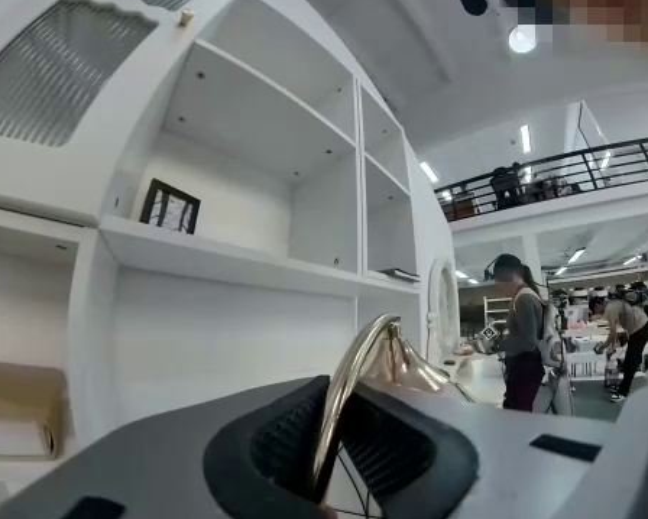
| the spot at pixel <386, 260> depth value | 72 cm. |
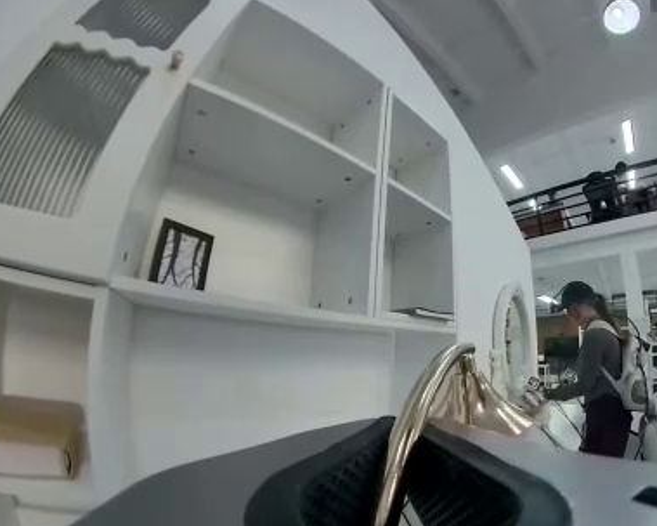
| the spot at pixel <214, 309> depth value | 43 cm. |
